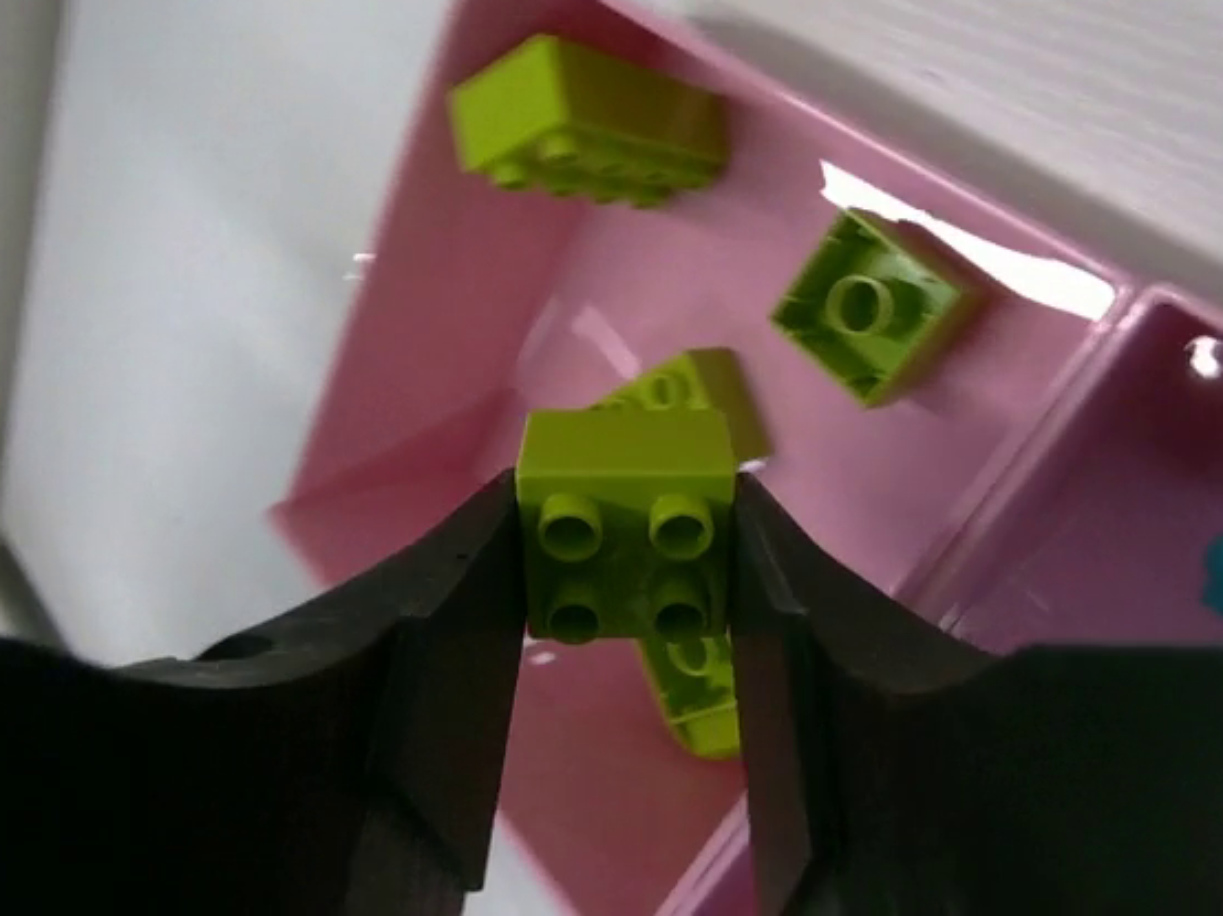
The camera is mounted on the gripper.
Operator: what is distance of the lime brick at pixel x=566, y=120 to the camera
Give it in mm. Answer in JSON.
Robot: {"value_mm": 176}
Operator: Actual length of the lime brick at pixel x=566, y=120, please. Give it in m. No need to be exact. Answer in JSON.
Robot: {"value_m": 0.07}
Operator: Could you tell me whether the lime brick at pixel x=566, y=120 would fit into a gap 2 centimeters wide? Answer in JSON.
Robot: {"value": false}
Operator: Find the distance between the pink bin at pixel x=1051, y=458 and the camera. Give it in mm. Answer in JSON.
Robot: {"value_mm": 128}
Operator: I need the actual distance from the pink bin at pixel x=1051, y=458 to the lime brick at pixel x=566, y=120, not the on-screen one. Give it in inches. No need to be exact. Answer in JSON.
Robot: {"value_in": 4}
